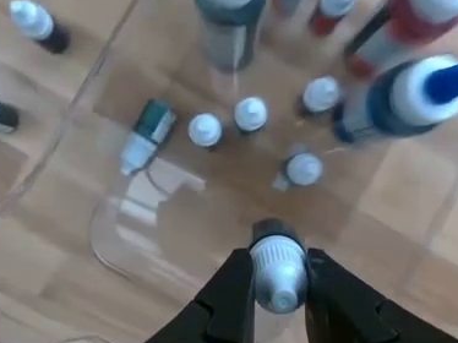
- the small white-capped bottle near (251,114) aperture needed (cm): 2
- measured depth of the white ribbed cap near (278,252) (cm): 10
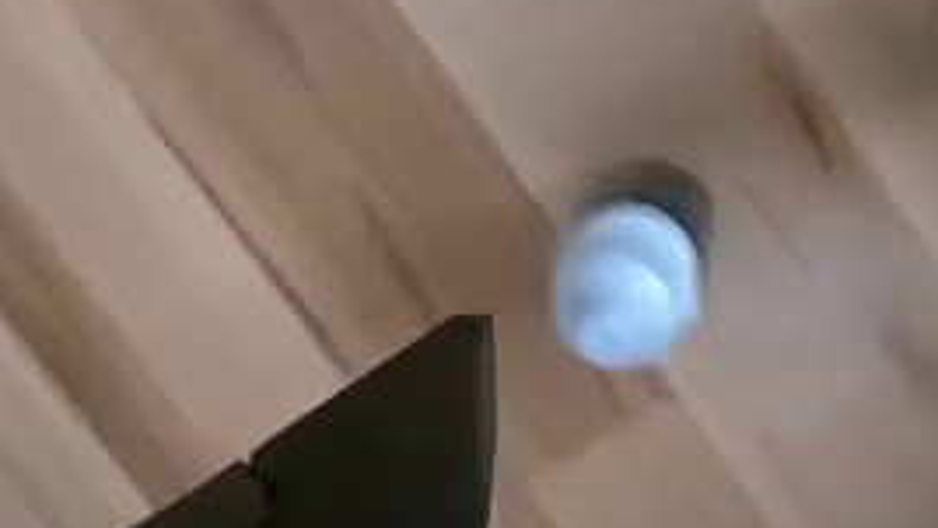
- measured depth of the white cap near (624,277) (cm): 13
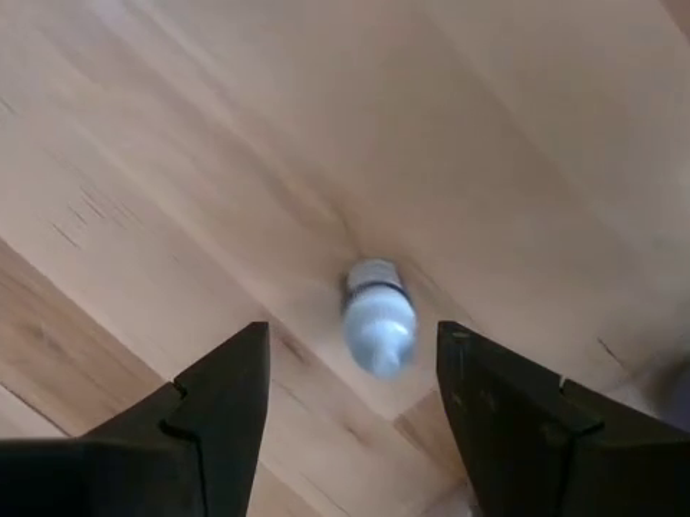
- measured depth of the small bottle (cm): 11
